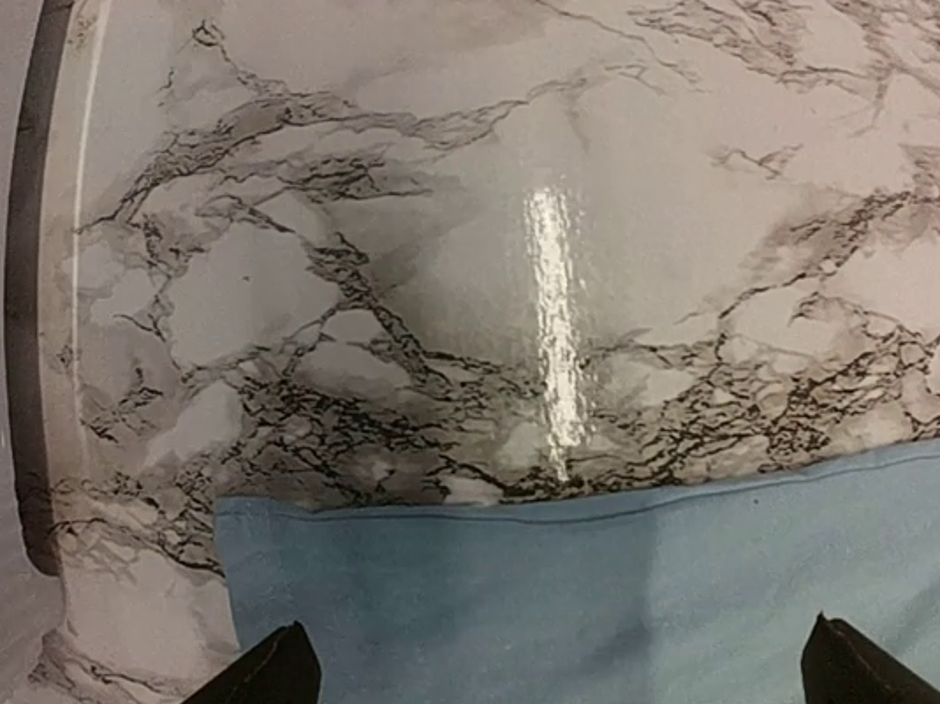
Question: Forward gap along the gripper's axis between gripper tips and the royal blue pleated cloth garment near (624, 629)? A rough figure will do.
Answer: Roughly 63 mm ahead of the tips.

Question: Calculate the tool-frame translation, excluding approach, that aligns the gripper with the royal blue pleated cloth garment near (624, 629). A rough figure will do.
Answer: It's 21 mm right and 67 mm down in the gripper's frame.

